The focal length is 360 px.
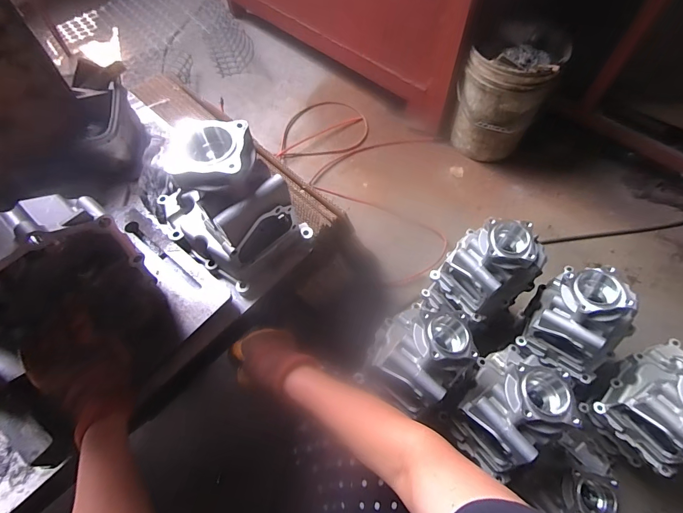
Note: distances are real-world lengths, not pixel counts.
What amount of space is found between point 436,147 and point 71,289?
4.080 feet

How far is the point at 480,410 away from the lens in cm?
61.0

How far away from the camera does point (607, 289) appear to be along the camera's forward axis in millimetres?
667

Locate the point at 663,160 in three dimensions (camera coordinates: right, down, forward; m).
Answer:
(1.148, -0.341, 1.288)

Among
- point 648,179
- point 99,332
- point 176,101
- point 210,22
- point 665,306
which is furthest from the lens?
point 210,22

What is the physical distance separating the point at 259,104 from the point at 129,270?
1.264 meters

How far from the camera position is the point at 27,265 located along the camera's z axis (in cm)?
45.6

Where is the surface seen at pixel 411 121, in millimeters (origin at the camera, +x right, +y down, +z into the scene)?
(278, -537, 1441)

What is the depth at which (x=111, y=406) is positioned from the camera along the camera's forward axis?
426 mm

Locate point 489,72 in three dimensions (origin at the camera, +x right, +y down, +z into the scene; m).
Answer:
(0.453, -0.564, 1.107)

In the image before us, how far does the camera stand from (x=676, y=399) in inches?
24.77

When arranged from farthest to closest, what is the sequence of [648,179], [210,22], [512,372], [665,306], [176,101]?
[210,22], [648,179], [665,306], [176,101], [512,372]

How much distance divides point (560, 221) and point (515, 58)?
55.9 cm

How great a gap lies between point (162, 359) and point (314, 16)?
158.3cm

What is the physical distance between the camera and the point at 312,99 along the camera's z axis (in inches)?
62.62

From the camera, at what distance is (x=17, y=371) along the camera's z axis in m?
0.434

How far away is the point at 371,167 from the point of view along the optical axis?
136.5 cm

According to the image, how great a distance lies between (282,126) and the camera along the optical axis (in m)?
1.493

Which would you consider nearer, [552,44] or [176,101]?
[176,101]

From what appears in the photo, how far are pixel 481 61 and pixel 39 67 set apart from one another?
1167 mm

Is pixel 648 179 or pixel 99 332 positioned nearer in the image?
pixel 99 332

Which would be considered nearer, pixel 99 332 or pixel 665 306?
pixel 99 332

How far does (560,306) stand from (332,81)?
53.97 inches
